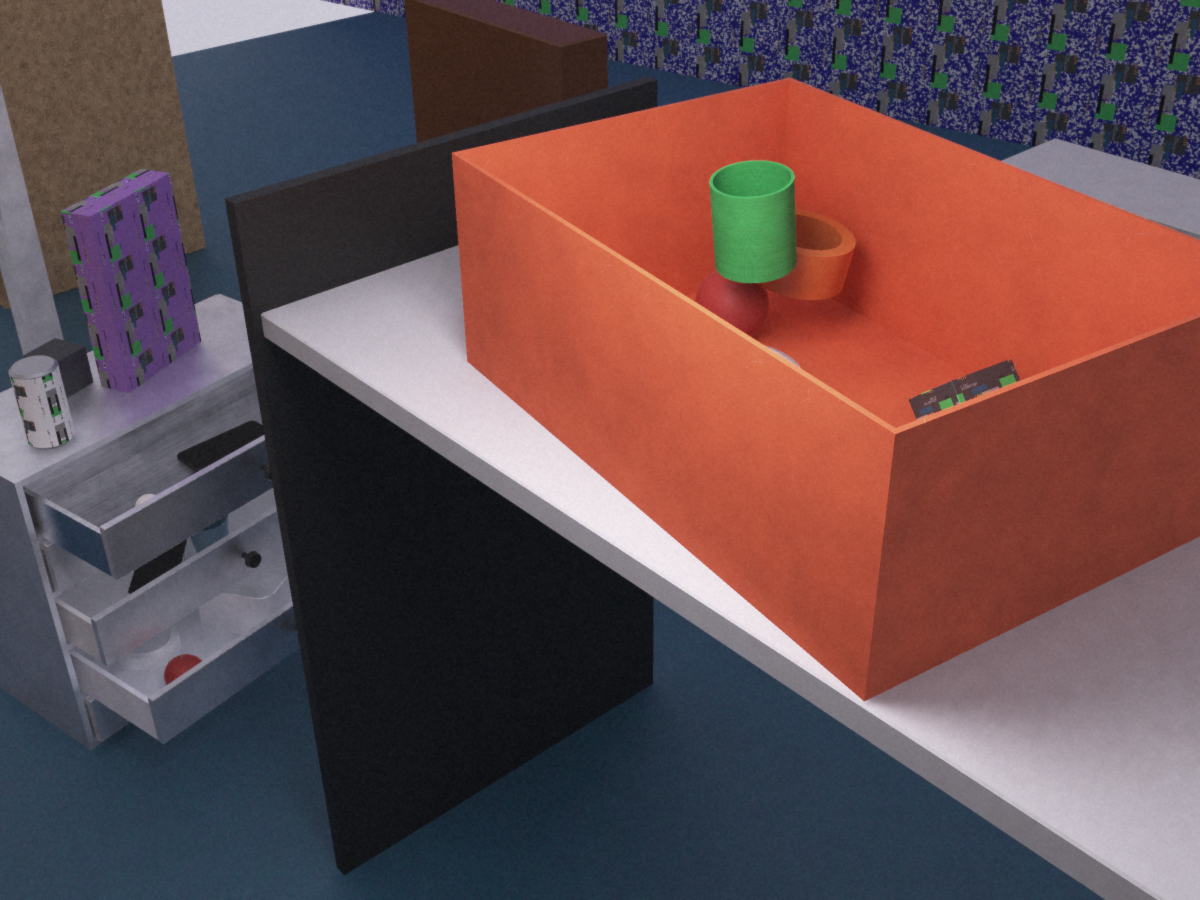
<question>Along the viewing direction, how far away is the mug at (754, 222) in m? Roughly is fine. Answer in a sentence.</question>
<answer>Seen from the camera, the mug at (754, 222) lies at a depth of 1.3 metres.</answer>
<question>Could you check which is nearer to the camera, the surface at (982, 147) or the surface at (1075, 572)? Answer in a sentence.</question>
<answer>In the comparison between the surface at (982, 147) and the surface at (1075, 572), the closer to the camera is the surface at (1075, 572).</answer>
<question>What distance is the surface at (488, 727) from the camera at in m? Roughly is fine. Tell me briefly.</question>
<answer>The depth at the surface at (488, 727) is 2.1 metres.</answer>
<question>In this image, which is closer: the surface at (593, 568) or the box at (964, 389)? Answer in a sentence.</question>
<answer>The nearer to the camera, of the surface at (593, 568) and the box at (964, 389), is the box at (964, 389).</answer>
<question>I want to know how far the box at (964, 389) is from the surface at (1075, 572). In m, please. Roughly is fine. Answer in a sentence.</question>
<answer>Going straight from the box at (964, 389) to the surface at (1075, 572) covers 0.2 metres.</answer>
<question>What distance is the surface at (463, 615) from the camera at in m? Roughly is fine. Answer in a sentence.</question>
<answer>The surface at (463, 615) lies at roughly 1.9 metres from the camera.</answer>
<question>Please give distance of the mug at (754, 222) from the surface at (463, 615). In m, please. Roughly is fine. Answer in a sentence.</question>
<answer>Going straight from the mug at (754, 222) to the surface at (463, 615) covers 0.9 metres.</answer>
